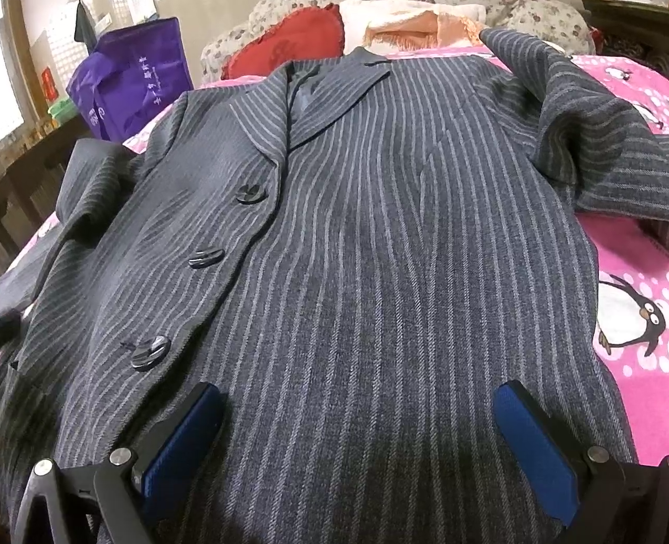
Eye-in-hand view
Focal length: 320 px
Question: Find the red cushion. Give the pixel, then the depth in metres.
Answer: 287,48, 0.728 m

Question: Order the point at 291,518 and the point at 147,268 by distance to the camera: which is closest?
Answer: point at 291,518

Question: Estimate how far from the lens the grey pinstriped jacket at pixel 382,247 is. Report lengths in metres. Digits only.
Answer: 0.150

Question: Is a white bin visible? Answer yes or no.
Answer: No.

Question: the depth at the purple bag (metres)? Digits only.
Answer: 0.565

